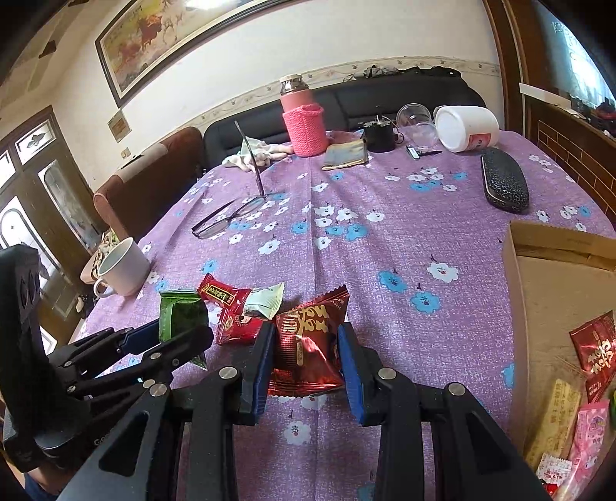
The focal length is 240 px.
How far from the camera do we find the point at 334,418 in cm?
13.0

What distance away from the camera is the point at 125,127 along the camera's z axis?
1.51m

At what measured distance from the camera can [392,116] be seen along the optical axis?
1.07 metres

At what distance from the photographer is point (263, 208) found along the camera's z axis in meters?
0.35

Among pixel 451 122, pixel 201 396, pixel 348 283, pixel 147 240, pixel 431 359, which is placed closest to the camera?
pixel 201 396

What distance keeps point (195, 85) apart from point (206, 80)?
0.12 m

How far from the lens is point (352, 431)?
0.12 meters

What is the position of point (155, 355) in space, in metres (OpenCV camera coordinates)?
(-0.086, 0.051, 0.110)

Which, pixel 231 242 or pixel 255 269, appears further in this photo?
pixel 231 242

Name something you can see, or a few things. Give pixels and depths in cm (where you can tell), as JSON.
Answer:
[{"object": "cardboard box", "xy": [539, 277]}, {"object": "shiny dark-red snack packet", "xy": [310, 343], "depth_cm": 10.7}, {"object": "pale green-white packet", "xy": [265, 300], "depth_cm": 19.2}, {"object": "red bar packet", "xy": [221, 295], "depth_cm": 22.4}]

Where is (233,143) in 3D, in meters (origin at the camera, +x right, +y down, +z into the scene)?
(-0.473, -0.814, 1.378)

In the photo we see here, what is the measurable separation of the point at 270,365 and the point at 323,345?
2.7 cm

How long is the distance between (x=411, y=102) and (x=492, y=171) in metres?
1.18

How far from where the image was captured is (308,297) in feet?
0.67

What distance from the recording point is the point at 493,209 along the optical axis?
0.21 metres

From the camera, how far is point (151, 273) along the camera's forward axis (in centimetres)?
31.0

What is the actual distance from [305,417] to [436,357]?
9.8 cm

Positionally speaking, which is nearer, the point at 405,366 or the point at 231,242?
the point at 405,366
